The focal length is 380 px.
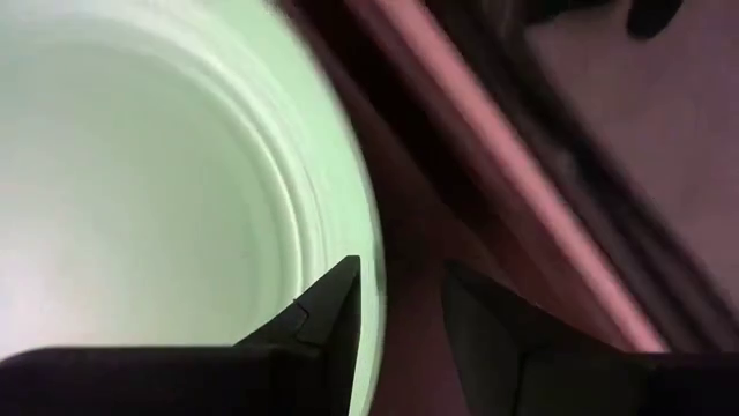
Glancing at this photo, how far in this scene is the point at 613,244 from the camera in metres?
0.136

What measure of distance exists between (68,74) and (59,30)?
0.053ft

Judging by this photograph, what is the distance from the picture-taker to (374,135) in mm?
144

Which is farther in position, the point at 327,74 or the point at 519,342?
the point at 327,74

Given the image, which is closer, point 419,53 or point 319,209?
point 419,53

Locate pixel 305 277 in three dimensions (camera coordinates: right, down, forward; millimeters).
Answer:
(-27, 27, 151)

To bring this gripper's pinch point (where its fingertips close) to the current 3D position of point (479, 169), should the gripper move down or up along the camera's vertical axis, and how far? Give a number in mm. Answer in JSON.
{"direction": "up", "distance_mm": 33}

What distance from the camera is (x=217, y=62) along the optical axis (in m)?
0.144

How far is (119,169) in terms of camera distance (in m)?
0.153

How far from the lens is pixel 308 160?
5.74 inches

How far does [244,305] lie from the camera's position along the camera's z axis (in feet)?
0.508

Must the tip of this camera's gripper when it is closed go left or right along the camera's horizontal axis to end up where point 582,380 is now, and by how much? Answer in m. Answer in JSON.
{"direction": "right", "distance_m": 0.017}

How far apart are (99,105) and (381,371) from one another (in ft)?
0.518

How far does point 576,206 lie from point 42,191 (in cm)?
21.5

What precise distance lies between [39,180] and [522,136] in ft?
0.645

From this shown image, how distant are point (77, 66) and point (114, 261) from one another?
0.080 m

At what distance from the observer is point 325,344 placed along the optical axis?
0.062 metres

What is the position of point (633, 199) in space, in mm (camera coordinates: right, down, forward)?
(97, -4, 137)

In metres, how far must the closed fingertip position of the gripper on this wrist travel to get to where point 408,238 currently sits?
0.039

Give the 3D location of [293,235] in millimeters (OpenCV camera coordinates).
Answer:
(-31, 10, 151)

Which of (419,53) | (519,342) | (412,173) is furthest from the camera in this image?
(412,173)

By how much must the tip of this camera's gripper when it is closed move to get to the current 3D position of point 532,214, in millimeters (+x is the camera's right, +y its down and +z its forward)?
(44, -18, 16)

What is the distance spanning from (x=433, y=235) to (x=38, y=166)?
0.546 ft

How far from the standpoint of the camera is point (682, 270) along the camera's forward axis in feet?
0.458

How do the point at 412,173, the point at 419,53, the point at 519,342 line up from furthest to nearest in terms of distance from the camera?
the point at 412,173, the point at 419,53, the point at 519,342

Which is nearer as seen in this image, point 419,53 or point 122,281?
point 419,53

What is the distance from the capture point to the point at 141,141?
151 mm
